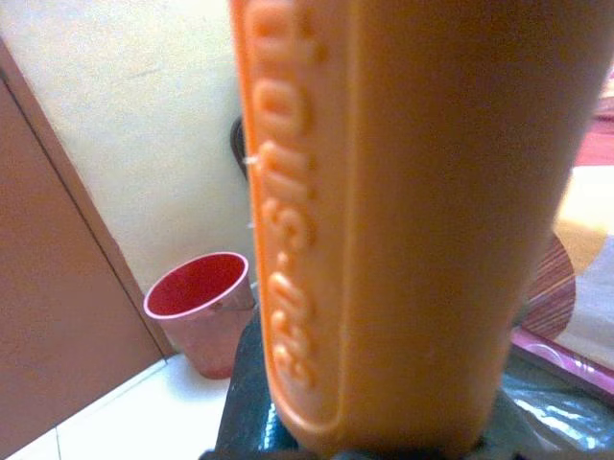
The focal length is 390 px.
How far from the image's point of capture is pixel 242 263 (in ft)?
3.668

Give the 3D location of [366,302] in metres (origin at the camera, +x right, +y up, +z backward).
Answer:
(0.008, -0.010, -0.057)

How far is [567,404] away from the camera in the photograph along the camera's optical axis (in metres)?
0.643

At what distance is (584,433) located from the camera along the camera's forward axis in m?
0.628

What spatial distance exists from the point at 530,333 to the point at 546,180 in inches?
27.20

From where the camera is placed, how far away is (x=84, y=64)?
89.8 centimetres

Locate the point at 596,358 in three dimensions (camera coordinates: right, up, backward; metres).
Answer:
(0.414, -0.185, -0.557)

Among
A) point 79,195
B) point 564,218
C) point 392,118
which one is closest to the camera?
point 392,118

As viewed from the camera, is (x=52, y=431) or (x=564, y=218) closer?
(x=564, y=218)

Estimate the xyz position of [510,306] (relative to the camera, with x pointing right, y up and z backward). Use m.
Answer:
(0.030, -0.011, -0.058)

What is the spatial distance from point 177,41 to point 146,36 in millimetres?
75

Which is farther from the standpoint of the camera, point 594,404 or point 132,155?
point 132,155

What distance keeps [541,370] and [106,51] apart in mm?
1127

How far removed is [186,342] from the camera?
1036 millimetres

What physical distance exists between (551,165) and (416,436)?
4.9cm

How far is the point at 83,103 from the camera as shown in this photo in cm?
92.0

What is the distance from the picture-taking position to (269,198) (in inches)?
2.33

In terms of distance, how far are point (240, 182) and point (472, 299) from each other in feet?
3.893

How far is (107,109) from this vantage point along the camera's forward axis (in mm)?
950

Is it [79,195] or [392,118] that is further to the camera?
[79,195]

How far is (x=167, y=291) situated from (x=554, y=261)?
38.03 inches

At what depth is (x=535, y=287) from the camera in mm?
598

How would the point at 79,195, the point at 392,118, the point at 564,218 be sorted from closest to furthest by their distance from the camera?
the point at 392,118, the point at 564,218, the point at 79,195
